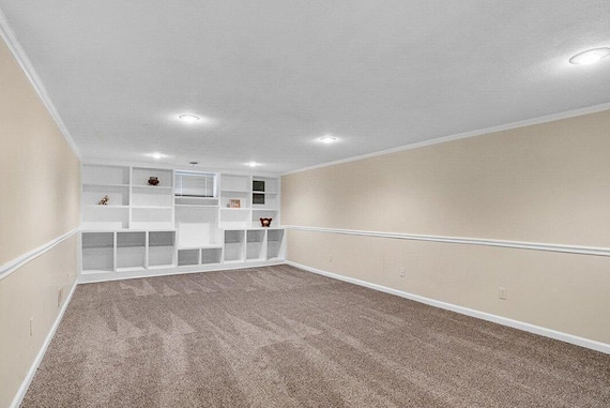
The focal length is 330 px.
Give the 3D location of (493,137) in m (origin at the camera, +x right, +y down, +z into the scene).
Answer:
(2.16, -0.76, 3.74)

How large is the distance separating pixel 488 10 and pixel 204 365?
293cm

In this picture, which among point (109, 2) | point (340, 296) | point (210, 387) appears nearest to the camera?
point (109, 2)

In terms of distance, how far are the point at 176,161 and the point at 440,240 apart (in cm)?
490

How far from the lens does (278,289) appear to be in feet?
17.1

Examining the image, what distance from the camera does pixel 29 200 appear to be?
2.34 m

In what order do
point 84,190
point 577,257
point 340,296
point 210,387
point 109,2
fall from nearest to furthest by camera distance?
point 109,2 < point 210,387 < point 577,257 < point 340,296 < point 84,190

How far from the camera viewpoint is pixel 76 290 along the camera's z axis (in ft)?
16.5

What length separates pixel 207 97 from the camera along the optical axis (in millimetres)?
2832

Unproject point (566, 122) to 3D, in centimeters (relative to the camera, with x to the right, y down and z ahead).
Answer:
(252, -78, 314)

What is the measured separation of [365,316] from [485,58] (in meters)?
2.89

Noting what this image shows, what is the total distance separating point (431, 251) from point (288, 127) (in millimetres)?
2499

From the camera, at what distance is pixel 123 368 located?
2.52m

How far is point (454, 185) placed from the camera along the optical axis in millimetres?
4152

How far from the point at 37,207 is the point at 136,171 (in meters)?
4.20

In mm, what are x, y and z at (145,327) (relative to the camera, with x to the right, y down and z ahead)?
(-1678, 1294, 3470)

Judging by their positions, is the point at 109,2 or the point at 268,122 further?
the point at 268,122

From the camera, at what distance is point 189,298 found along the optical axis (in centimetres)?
465

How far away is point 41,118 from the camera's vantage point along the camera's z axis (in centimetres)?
272

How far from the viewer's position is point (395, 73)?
2.30 meters

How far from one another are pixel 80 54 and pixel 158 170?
16.3 feet

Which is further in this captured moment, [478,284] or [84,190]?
[84,190]

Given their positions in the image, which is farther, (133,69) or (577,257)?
(577,257)
